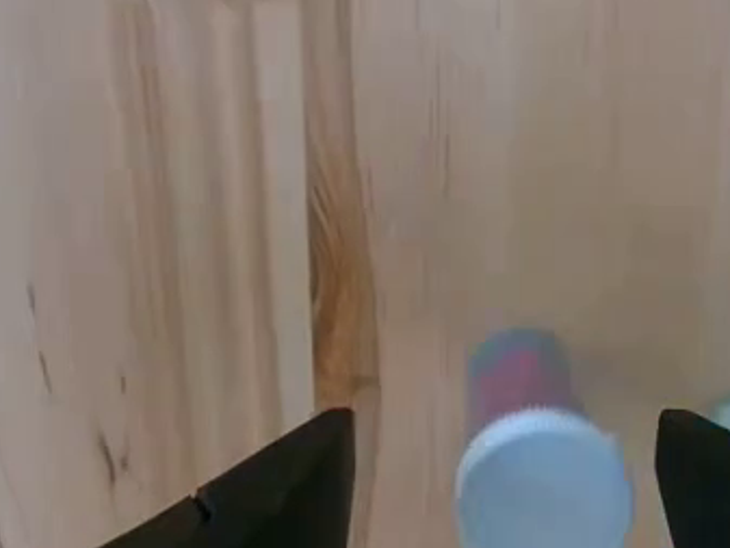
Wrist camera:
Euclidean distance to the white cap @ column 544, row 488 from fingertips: 0.9 centimetres
